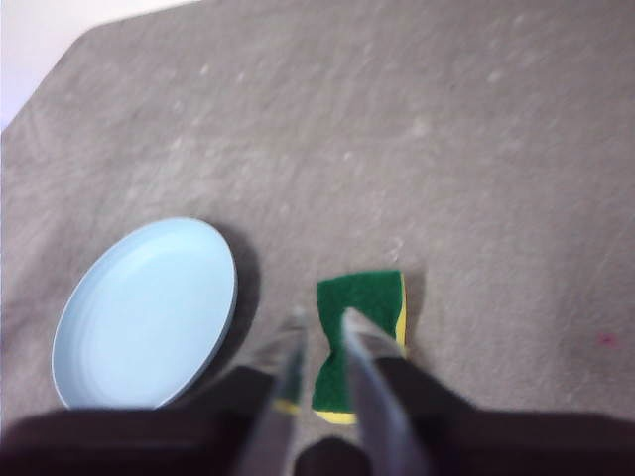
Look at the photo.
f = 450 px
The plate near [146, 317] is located 0.349 meters from the end effector's fingertips.
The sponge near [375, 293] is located 0.193 meters from the end effector's fingertips.
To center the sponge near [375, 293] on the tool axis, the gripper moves 0.037 meters to the right and 0.082 meters down.
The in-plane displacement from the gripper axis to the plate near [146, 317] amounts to 0.172 meters to the left and 0.157 meters down.
